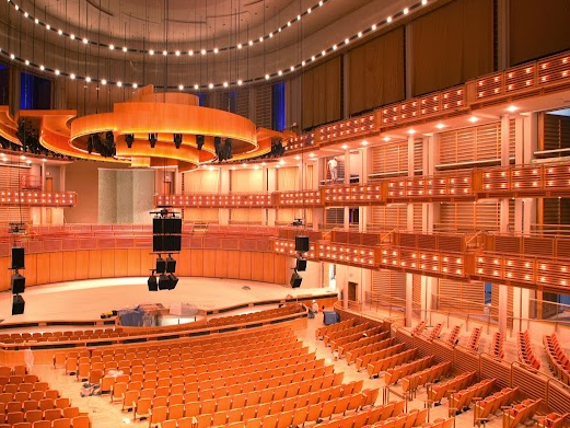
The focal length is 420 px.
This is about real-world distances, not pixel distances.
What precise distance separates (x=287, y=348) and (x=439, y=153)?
1141 cm

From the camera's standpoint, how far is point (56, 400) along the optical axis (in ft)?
32.0

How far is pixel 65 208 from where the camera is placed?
27.0m

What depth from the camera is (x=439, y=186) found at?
16799mm

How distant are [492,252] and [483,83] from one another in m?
5.95

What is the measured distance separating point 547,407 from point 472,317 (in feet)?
25.9

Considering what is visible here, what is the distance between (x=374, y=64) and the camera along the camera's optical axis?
70.6 ft

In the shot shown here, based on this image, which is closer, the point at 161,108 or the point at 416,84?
the point at 161,108

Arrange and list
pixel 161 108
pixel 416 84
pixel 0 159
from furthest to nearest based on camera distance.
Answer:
pixel 0 159
pixel 416 84
pixel 161 108

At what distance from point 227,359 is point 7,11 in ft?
67.2

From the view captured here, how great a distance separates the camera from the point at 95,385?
1172 cm

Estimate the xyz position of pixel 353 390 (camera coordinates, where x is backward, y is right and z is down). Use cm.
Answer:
(-1184, 183, 484)

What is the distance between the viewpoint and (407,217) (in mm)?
21051

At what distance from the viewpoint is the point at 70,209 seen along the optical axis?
1069 inches

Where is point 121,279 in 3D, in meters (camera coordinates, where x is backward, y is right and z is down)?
(-25.91, -10.55, 4.23)

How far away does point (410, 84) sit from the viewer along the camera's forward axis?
20.2 metres

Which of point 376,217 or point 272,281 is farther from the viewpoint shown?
point 272,281

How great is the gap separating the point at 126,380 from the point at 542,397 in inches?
434

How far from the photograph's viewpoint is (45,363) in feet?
44.3

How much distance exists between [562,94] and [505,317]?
26.3ft

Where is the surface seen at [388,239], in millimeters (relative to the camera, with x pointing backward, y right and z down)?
(-18547, 4283, 1075)

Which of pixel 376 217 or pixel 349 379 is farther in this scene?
pixel 376 217

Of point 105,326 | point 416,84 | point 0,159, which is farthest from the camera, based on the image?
point 0,159
